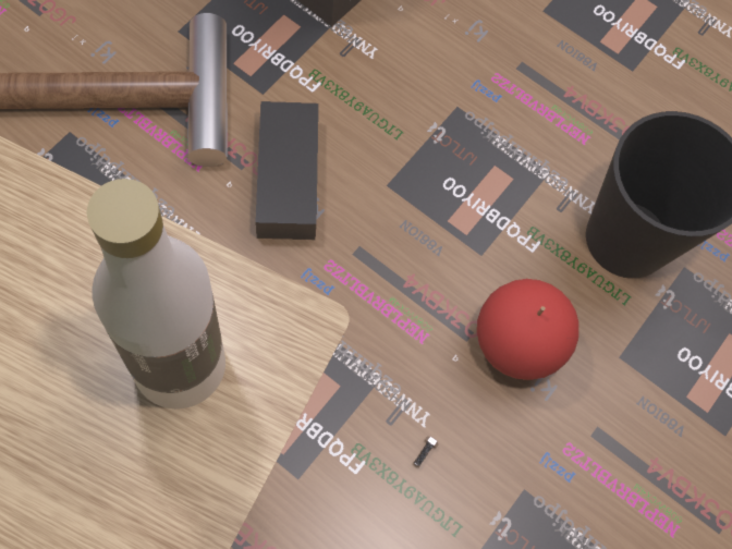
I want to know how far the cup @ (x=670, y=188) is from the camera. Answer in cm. 65.5 cm
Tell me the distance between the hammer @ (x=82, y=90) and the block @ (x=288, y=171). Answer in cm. 15.5 cm
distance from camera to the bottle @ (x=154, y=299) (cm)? 45.6 cm
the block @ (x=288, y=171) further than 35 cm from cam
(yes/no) yes
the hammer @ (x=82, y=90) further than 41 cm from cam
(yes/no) yes
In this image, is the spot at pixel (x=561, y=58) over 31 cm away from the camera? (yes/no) yes
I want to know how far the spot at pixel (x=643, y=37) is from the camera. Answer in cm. 74.2 cm
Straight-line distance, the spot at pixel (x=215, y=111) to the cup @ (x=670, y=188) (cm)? 31.5 cm
